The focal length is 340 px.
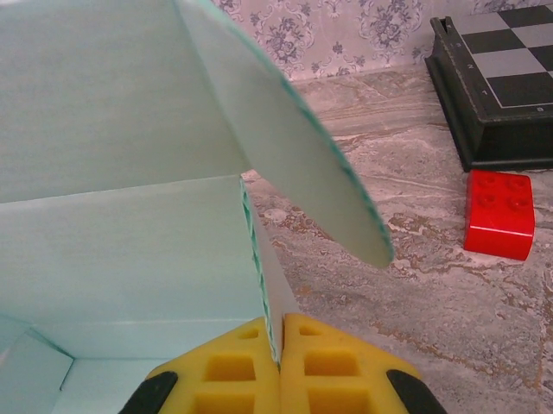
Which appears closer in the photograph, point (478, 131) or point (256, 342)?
point (256, 342)

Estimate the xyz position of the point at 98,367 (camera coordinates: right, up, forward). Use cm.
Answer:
(-10.1, -9.1, 18.9)

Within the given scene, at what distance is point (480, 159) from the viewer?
240mm

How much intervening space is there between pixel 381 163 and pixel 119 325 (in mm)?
211

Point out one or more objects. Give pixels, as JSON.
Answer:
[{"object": "side wall", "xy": [122, 241]}]

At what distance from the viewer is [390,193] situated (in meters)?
0.243

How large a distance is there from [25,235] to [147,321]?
63 millimetres

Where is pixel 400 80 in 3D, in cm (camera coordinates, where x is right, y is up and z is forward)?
(12.5, 13.0, 34.2)

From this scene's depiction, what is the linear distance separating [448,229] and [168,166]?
0.625 feet

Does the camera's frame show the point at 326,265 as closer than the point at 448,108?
Yes

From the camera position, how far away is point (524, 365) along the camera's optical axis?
157mm

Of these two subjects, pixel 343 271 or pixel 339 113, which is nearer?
pixel 343 271

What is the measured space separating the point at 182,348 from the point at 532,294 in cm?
18.7

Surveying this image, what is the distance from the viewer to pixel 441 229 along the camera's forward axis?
8.47 inches

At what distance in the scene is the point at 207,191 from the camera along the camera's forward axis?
0.290 ft

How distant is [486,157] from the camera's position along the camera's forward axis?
0.237 meters

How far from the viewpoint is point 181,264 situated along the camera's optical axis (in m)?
0.116

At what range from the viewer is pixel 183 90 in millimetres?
65
